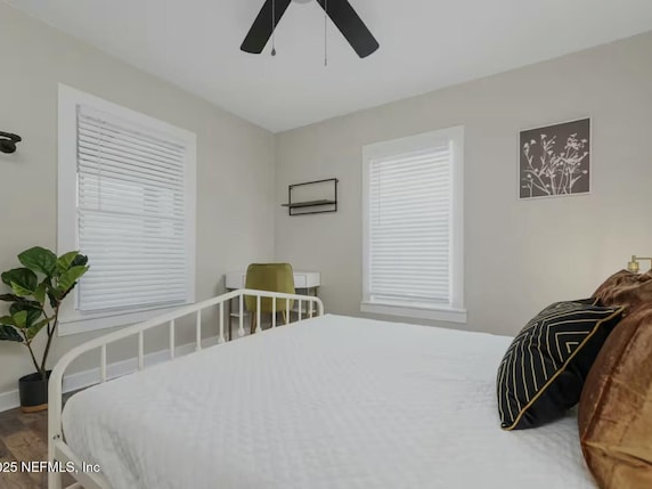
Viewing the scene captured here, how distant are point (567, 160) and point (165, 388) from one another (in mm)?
2905

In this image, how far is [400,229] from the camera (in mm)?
3190

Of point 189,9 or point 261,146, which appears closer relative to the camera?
point 189,9

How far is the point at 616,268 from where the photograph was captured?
222 cm

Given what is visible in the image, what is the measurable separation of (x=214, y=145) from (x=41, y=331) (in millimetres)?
2156

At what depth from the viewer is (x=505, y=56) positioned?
96.4 inches

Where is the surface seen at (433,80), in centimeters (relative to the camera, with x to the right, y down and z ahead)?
(96, -145, 282)

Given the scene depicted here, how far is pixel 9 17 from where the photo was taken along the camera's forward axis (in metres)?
2.21

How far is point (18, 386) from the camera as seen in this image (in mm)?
2240

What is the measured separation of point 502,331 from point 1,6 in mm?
4227

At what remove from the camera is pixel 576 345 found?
80 centimetres

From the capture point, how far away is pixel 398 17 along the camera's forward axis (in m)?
2.11

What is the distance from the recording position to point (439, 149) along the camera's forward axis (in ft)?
9.75

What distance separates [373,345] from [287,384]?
23.6 inches

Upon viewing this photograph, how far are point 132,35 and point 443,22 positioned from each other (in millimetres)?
2201

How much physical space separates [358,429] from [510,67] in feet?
9.72

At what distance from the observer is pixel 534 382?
82cm

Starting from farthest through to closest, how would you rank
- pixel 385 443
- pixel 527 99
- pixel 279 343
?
1. pixel 527 99
2. pixel 279 343
3. pixel 385 443

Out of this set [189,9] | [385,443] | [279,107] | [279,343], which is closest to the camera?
[385,443]

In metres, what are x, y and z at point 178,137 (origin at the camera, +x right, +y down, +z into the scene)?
(-1.39, -1.02, 3.14)

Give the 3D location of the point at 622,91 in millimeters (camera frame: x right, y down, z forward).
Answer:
(2087, -1072, 2188)

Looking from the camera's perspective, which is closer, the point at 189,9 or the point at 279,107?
the point at 189,9

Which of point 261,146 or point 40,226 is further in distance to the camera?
point 261,146
